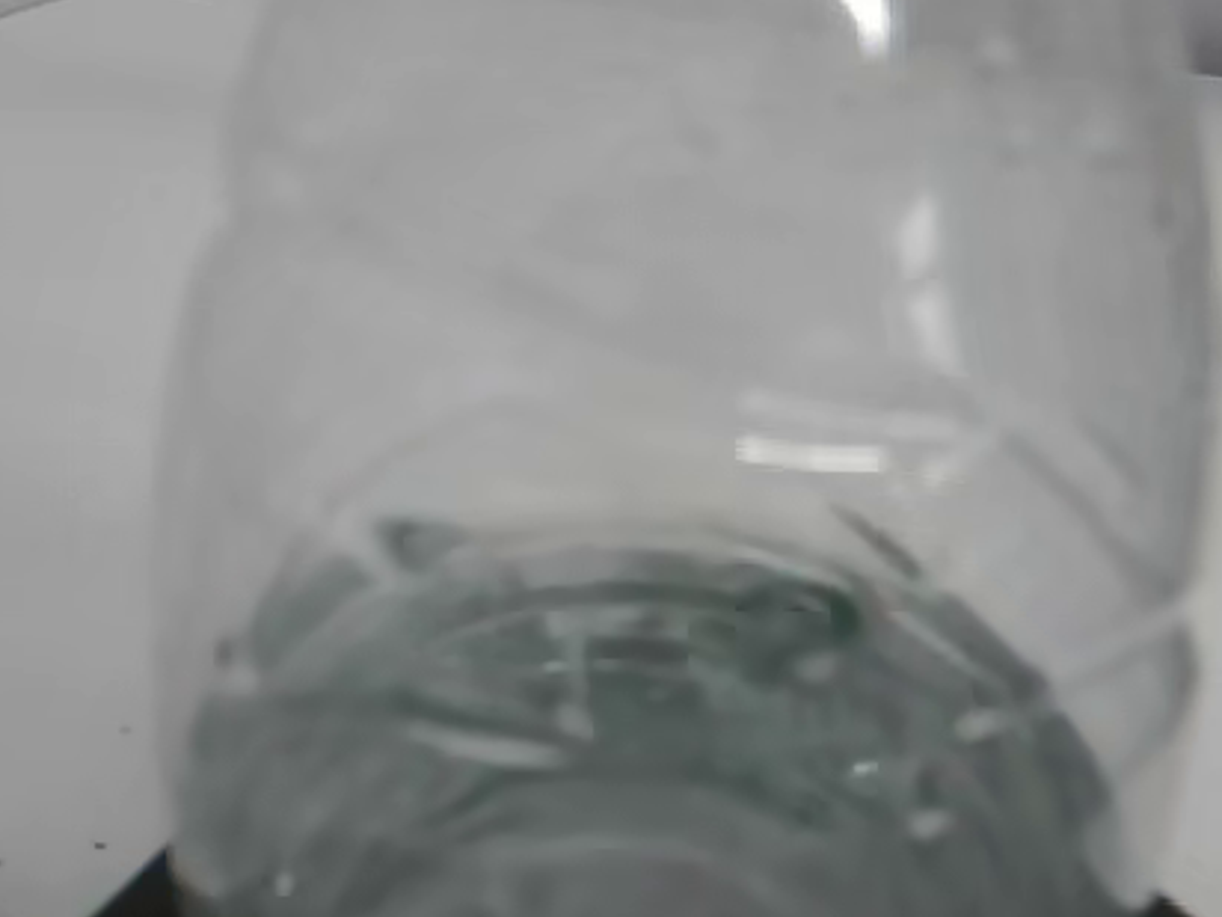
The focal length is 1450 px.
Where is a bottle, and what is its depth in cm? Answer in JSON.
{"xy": [609, 188], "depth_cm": 42.7}
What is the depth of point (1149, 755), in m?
0.23
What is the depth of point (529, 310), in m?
0.35
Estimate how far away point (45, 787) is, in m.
0.20
